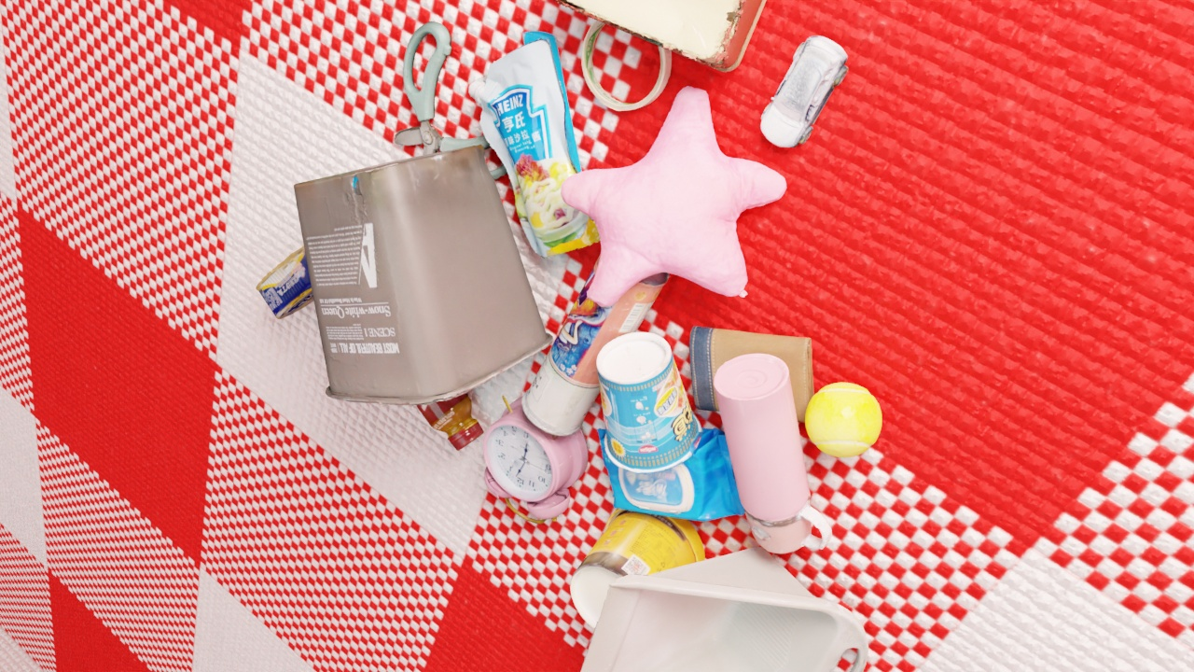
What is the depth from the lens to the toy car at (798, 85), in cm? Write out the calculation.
Edges: (833, 40), (772, 144)
True size across the view ≈ 9.6 cm
Size in pixels = sqrt((833 - 772)^2 + (144 - 40)^2) = 121 px
Focal length ≈ 860 px
Depth = focal length * true size / size in pixels = 860 * 9.6 / 121 = 68.2 cm
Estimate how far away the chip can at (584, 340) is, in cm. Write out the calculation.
Edges: (655, 273), (561, 436)
True size across the view ≈ 18.9 cm
Size in pixels = sqrt((655 - 561)^2 + (436 - 273)^2) = 188 px
Depth = focal length * true size / size in pixels = 860 * 18.9 / 188 = 86.5 cm
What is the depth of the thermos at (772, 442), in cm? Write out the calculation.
Edges: (741, 355), (794, 551)
True size across the view ≈ 18.5 cm
Size in pixels = sqrt((794 - 741)^2 + (551 - 355)^2) = 203 px
Depth = focal length * true size / size in pixels = 860 * 18.5 / 203 = 78.4 cm
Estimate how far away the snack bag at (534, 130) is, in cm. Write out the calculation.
Edges: (527, 32), (576, 249)
True size across the view ≈ 21.2 cm
Size in pixels = sqrt((576 - 527)^2 + (249 - 32)^2) = 222 px
Depth = focal length * true size / size in pixels = 860 * 21.2 / 222 = 82.1 cm
